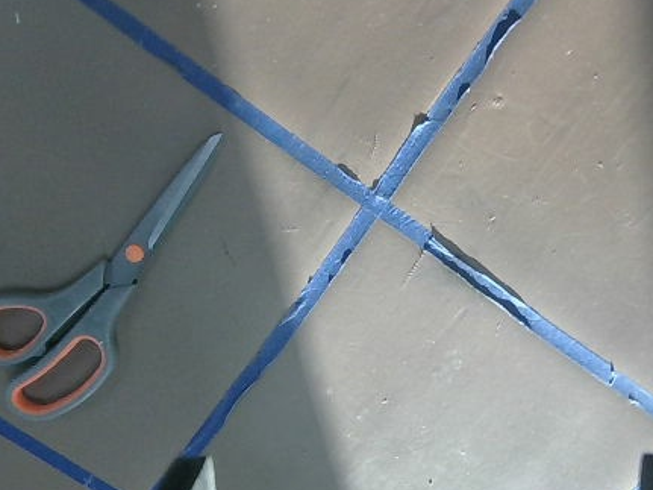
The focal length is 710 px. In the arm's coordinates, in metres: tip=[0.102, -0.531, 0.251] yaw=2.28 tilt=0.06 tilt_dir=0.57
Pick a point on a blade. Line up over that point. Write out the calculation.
Blade: at (144, 238)
Spot straight below the gripper: (408, 248)
Offset right in the image ≈ -0.143 m
Offset up in the image ≈ 0.009 m
Image right, in the arm's axes = (cos(yaw), sin(yaw)) = (cos(2.28), sin(2.28)) = (-0.651, 0.759)
Image up, in the arm's axes = (-sin(yaw), cos(yaw)) = (-0.759, -0.651)
Move = offset right * image right + offset up * image up = -0.143 * (-0.651, 0.759) + 0.009 * (-0.759, -0.651) = (0.086, -0.114) m
New position = tip + move = (0.102, -0.531) + (0.086, -0.114) = (0.188, -0.645) m
Distance to move = sqrt(0.086^2 + (-0.114)^2) = 0.143 m
Lined up before moving (within 0.02 m)? 0.143 >= 0.02, so no
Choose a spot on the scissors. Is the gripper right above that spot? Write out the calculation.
Scissors: at (64, 326)
Spot straight below the gripper: (408, 248)
Offset right in the image ≈ -0.191 m
Offset up in the image ≈ -0.040 m
Image right, in the arm's axes = (cos(yaw), sin(yaw)) = (cos(2.28), sin(2.28)) = (-0.651, 0.759)
Image up, in the arm's axes = (-sin(yaw), cos(yaw)) = (-0.759, -0.651)
Move = offset right * image right + offset up * image up = -0.191 * (-0.651, 0.759) + (-0.040) * (-0.759, -0.651) = (0.155, -0.119) m
New position = tip + move = (0.102, -0.531) + (0.155, -0.119) = (0.257, -0.650) m
Distance to move = sqrt(0.155^2 + (-0.119)^2) = 0.195 m
Lined up (within 0.02 m)? 0.195 >= 0.02, so no
